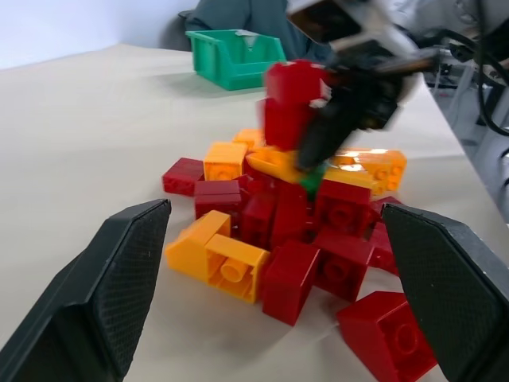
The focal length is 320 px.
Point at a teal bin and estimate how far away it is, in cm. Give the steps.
Pixel: (241, 57)
Edges: (193, 61), (285, 58)
Span in pixels = sqrt((285 - 193)^2 + (61 - 58)^2) = 92 px
Real span ≈ 18.0 cm
Depth = focal length * real span / span in pixels = 320 * 18.0 / 92 = 62.6 cm
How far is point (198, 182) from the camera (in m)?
0.23
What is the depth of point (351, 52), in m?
0.21
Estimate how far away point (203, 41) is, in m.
0.56
